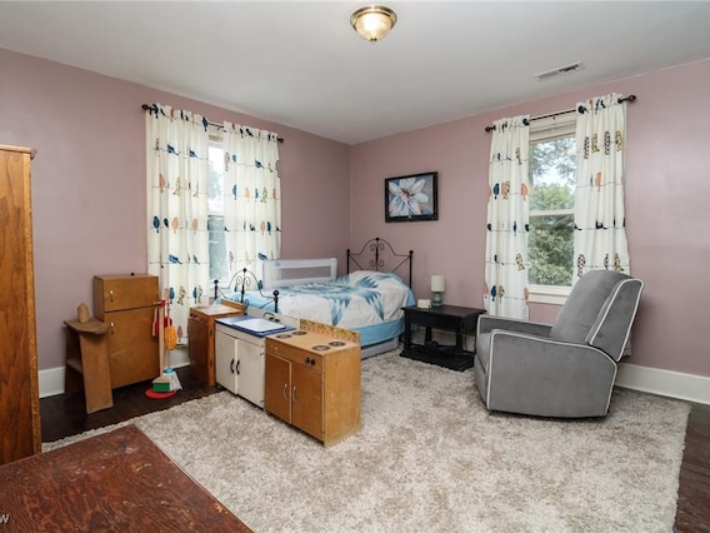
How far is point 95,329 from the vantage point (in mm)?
2730

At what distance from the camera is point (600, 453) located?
7.49 ft

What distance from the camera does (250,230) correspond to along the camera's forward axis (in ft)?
13.6

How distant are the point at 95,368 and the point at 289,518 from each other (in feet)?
6.39

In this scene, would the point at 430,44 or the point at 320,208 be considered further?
the point at 320,208

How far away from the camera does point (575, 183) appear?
12.0 feet

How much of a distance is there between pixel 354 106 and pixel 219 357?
2.79 metres

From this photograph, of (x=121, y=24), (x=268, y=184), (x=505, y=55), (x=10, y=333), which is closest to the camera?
(x=10, y=333)

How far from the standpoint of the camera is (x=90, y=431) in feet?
7.84

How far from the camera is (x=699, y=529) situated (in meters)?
1.70

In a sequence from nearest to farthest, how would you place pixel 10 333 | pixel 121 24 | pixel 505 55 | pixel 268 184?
pixel 10 333 < pixel 121 24 < pixel 505 55 < pixel 268 184

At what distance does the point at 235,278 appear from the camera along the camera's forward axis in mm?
4084

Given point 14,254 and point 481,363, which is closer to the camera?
point 14,254

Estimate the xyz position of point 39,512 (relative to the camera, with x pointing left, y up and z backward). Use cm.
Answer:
(58, -45, -68)

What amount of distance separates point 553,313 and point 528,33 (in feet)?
7.97

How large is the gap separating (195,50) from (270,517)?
9.95 ft

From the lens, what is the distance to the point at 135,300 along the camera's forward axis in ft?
10.2

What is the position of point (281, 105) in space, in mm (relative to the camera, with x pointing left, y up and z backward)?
(761, 1655, -3955)

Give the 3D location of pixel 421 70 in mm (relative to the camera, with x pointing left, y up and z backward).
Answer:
(-543, 1608, -3200)

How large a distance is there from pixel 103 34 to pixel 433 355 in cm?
383

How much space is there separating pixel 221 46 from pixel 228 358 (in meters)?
2.32

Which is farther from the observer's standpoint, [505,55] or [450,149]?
[450,149]

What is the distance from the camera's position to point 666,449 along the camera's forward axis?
2340 mm
